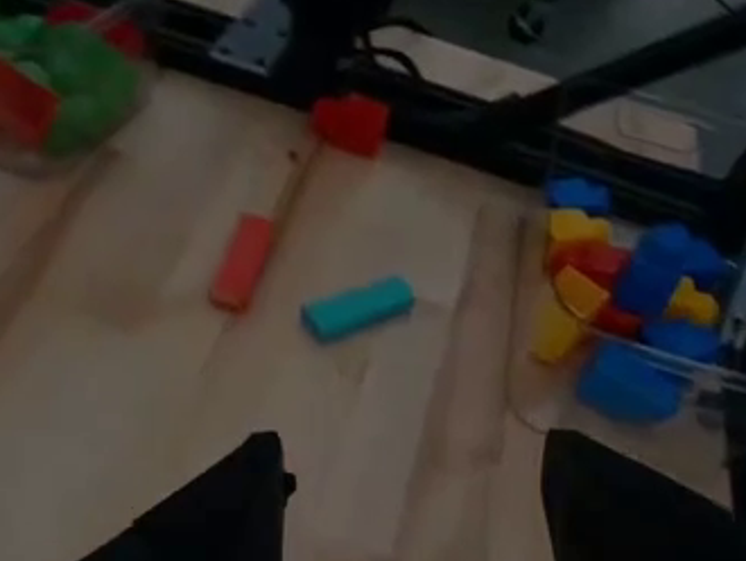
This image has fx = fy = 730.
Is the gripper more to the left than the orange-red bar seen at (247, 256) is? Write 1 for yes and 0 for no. 0
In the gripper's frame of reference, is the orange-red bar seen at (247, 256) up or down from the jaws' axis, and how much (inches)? Down: 2.2 inches.
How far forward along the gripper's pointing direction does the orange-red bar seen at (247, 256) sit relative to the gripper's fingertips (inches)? Approximately 14.7 inches.
